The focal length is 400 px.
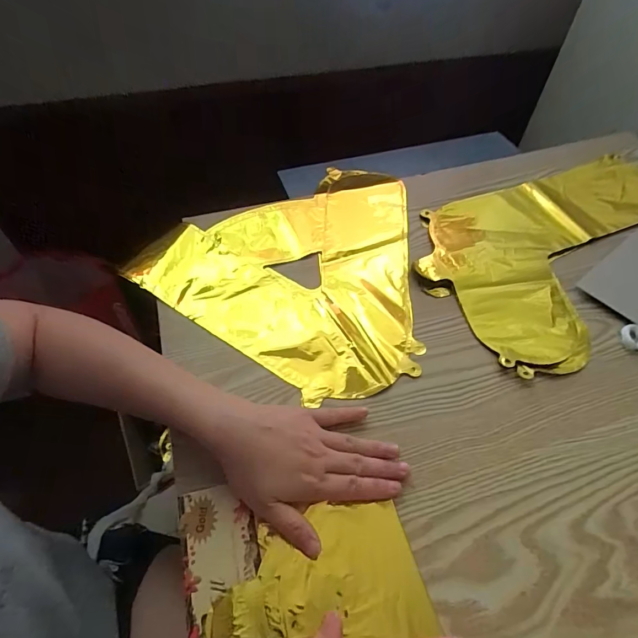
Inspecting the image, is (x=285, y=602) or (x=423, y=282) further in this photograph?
(x=423, y=282)

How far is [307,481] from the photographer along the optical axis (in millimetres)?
299

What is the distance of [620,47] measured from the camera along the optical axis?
0.94 meters

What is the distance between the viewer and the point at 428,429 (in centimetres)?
35.6

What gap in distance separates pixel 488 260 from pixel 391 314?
0.15 meters

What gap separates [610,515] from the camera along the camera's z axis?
1.047ft

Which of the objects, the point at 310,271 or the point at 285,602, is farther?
the point at 310,271

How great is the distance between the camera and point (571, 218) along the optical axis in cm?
53.9

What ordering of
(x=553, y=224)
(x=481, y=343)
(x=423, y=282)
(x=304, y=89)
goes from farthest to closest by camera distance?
(x=304, y=89) > (x=553, y=224) > (x=423, y=282) > (x=481, y=343)

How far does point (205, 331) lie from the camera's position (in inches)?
16.10

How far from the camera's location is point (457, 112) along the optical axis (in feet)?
3.17

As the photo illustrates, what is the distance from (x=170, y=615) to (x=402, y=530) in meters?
0.22

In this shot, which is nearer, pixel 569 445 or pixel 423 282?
pixel 569 445

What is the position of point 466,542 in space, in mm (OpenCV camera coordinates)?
(111, 169, 301)

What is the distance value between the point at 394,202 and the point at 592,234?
0.837ft

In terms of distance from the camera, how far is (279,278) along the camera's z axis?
0.46 m

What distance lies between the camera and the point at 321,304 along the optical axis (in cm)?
43.5

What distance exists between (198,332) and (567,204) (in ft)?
1.71

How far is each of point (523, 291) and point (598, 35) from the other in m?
0.84

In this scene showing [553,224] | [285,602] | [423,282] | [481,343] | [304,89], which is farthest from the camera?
[304,89]

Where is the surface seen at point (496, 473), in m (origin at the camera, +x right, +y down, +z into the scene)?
(0.148, 0.130, 0.335)

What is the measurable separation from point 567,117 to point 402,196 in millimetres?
736

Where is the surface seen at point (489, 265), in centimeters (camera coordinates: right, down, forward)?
(20.1, -6.3, 47.8)
